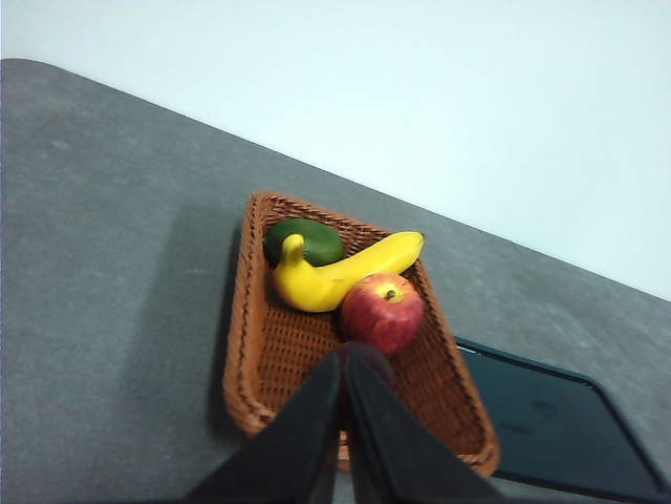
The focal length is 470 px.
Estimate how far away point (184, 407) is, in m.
0.320
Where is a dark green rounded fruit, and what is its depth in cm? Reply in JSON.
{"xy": [311, 239], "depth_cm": 45.9}
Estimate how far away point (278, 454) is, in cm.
7.7
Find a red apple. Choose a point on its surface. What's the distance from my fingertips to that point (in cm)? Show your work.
Where the fingertips would meet: pixel (347, 367), depth ≈ 12.3 cm
Red apple: pixel (383, 311), depth ≈ 38.8 cm
Ahead = object depth - fingertip depth = 38.8 - 12.3 = 26.5 cm
Right of the fingertips ≈ 3.1 cm
Down from the fingertips ≈ 1.8 cm
Total distance = √(ahead² + right² + down²) = √(26.5² + 3.1² + 1.8²) = 26.7 cm
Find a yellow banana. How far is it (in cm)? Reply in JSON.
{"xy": [346, 275], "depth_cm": 43.9}
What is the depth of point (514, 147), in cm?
78.5
